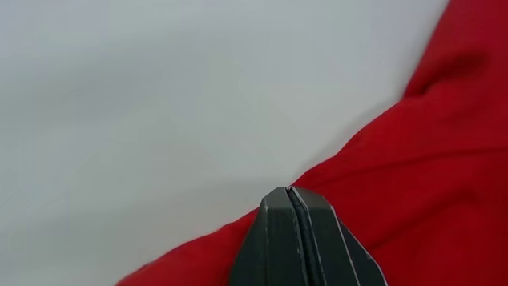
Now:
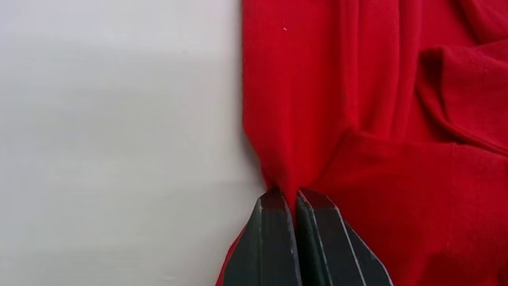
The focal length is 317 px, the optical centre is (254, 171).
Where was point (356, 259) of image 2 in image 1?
on the gripper
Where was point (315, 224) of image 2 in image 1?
on the gripper
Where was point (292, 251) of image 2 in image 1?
on the gripper
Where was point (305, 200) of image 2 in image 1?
on the gripper
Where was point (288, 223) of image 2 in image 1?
on the gripper
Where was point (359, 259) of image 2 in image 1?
on the gripper
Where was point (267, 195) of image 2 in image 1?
on the gripper
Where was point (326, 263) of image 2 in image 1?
on the gripper
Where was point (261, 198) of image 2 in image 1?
on the gripper
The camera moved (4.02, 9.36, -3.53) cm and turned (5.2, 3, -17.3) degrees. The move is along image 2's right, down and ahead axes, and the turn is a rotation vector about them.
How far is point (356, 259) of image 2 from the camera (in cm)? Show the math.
Match in image 1: it moves with the camera, so can't triangulate
Depth ≈ 6.3 cm
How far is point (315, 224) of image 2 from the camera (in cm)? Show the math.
Match in image 1: it moves with the camera, so can't triangulate
Depth ≈ 7.0 cm
